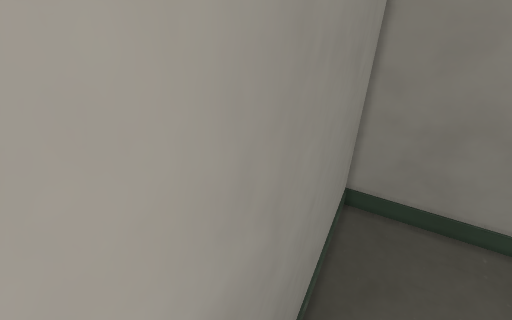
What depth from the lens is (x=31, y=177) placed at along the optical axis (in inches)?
4.44

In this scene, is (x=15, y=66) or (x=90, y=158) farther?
(x=90, y=158)

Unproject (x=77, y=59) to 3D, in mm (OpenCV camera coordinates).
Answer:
(-68, -39, 117)

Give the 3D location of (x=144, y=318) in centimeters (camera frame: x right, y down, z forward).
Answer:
(-7.6, 10.8, 20.7)

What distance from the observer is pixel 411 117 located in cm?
122.9

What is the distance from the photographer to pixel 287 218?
0.53 m

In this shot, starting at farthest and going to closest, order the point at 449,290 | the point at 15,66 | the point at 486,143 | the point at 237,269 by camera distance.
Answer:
1. the point at 449,290
2. the point at 486,143
3. the point at 237,269
4. the point at 15,66

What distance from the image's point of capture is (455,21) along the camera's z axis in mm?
974

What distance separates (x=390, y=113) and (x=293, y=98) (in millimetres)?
1025

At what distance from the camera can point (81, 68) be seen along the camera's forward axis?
119mm

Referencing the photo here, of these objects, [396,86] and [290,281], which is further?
[396,86]

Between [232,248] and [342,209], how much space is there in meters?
1.44

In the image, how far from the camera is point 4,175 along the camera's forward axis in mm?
104

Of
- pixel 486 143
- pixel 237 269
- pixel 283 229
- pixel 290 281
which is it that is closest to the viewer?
pixel 237 269

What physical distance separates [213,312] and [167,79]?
0.854 feet

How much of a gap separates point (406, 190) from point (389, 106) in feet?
1.50

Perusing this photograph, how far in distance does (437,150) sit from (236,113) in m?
1.28

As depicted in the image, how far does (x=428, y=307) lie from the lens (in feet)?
4.13

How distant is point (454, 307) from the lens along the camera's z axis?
1.25 m

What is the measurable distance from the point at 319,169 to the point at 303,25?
0.41 metres

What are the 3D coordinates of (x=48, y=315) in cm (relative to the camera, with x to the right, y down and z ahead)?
(-9.3, 6.9, 13.6)

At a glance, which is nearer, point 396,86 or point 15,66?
point 15,66

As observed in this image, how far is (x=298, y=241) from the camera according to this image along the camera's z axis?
0.70 metres
